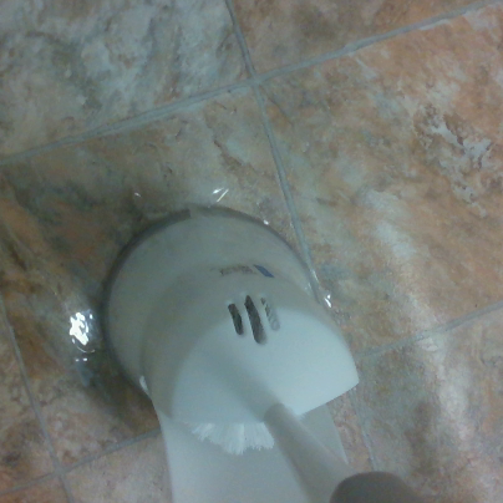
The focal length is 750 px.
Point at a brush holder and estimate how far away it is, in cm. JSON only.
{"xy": [224, 323], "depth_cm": 33.6}
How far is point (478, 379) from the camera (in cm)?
53.0
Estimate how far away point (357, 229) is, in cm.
50.9
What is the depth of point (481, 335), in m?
0.527
